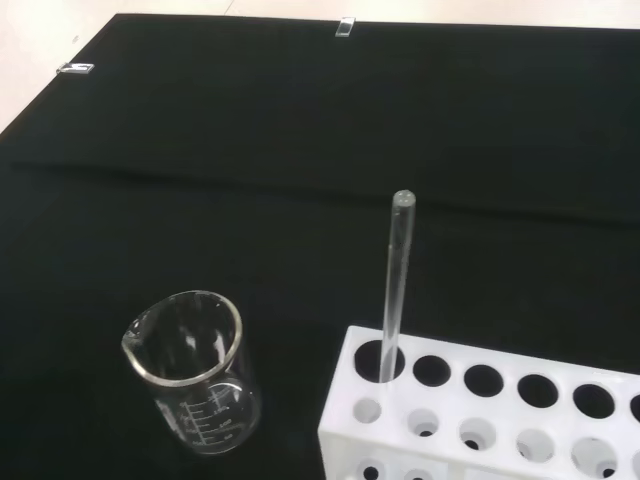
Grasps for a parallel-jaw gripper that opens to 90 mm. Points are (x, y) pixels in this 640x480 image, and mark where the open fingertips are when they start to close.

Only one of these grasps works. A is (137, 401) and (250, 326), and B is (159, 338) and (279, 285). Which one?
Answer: A

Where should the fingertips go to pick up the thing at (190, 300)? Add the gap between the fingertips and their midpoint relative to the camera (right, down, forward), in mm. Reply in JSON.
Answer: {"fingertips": [[125, 395], [259, 331]], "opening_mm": 90, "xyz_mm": [-81, 77, 388]}

